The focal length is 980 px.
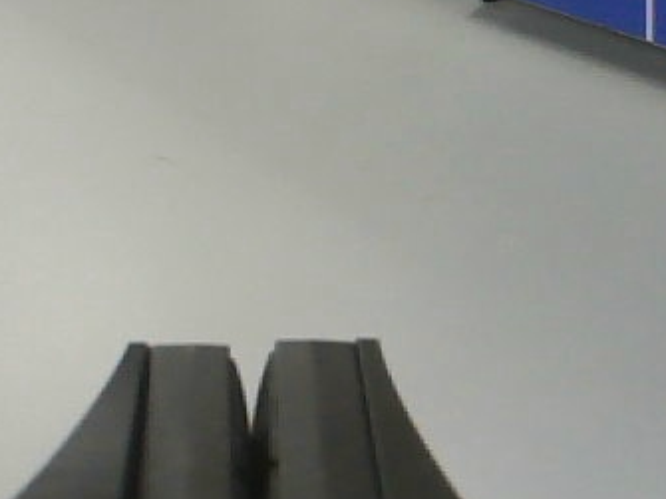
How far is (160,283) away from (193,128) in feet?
1.16

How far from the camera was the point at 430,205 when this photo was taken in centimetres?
138.5

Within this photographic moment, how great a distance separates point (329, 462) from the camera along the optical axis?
101 mm

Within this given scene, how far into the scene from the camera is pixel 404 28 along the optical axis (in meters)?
1.70

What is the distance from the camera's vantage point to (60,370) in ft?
4.21

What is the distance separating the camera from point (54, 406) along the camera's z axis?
1.24m

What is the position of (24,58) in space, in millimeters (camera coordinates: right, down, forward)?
(-617, -381, 1900)

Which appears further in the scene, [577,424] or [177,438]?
[577,424]

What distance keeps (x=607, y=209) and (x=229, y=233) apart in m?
0.52

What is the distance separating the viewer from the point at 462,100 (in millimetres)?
1534

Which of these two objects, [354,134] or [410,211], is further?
[354,134]

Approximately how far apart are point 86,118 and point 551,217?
83.8 centimetres

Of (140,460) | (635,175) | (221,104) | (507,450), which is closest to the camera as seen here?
(140,460)

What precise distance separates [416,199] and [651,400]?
42.8cm

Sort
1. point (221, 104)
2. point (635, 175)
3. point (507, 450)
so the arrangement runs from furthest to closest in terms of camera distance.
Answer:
point (221, 104) > point (635, 175) > point (507, 450)

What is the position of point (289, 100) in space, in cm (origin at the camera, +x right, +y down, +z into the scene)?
(-7.3, -24.9, 162.3)

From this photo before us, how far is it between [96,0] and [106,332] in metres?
0.96

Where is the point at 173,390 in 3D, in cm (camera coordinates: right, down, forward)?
(-1.8, 1.6, 11.2)

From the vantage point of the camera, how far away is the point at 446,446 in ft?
3.67

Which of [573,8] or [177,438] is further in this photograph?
[573,8]

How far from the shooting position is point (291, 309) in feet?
4.24

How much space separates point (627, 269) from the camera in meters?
1.24

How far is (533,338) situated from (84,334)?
58.6 cm
